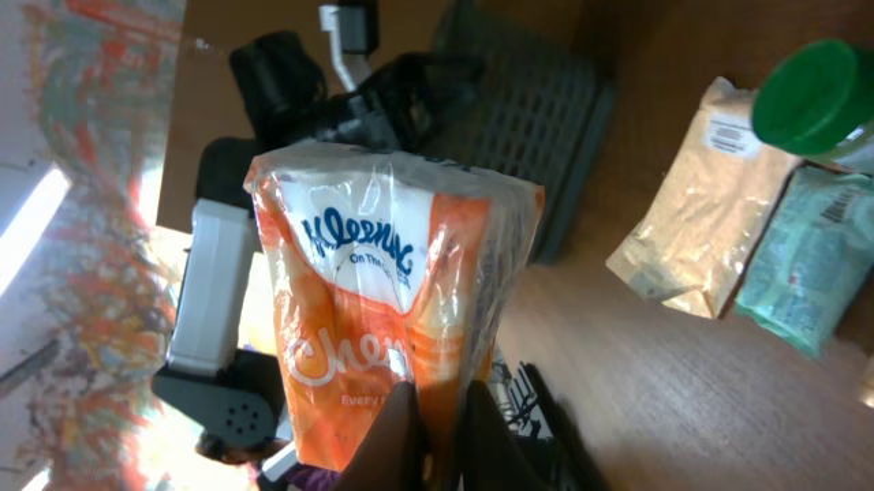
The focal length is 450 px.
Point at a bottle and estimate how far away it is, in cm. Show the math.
Pixel: (814, 101)
Opposite edges: (813, 44), (813, 160)
Size in the image = 160 - 44 = 116 px
True size ≈ 7.2 cm
Distance from the camera = focal length · true size / size in the image = 450 · 7.2 / 116 = 27.9 cm
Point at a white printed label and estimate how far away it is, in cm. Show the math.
Pixel: (729, 137)
Opposite edges: (729, 152), (739, 116)
Size in the image = √((739 - 729)² + (152 - 116)²) = 37 px
True size ≈ 3.4 cm
Distance from the camera = focal length · true size / size in the image = 450 · 3.4 / 37 = 41.4 cm
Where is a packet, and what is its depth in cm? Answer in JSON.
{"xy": [396, 232], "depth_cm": 8.7}
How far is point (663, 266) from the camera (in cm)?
47.0
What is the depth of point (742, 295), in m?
0.34
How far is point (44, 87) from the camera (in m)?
2.31
